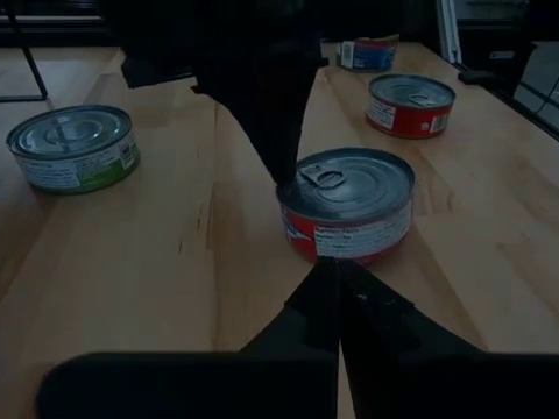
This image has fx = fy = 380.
front-most of the spot at (x=18, y=354), the spot at (x=455, y=84):
The spot at (x=18, y=354)
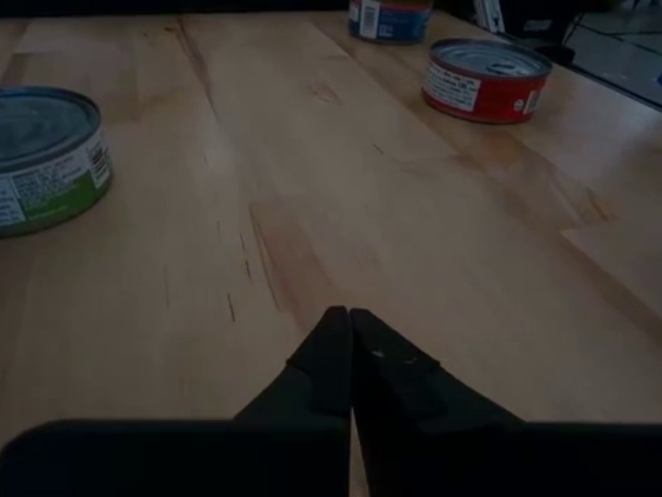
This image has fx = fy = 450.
front-most of the spot at (x=7, y=82), the spot at (x=344, y=401):
The spot at (x=344, y=401)
